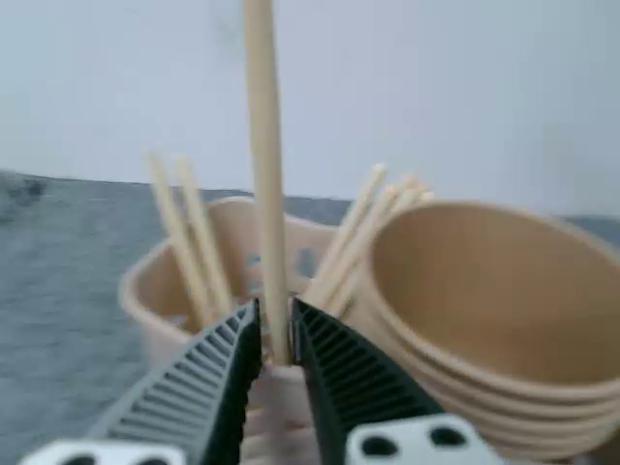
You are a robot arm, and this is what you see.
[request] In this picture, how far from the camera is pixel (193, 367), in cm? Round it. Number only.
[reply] 9
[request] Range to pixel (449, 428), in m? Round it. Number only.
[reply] 0.08
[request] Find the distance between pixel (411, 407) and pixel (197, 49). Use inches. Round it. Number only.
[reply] 20
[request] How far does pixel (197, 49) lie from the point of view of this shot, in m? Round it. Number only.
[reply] 0.50
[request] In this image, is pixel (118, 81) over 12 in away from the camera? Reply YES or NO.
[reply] YES
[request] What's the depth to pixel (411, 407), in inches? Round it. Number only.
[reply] 3
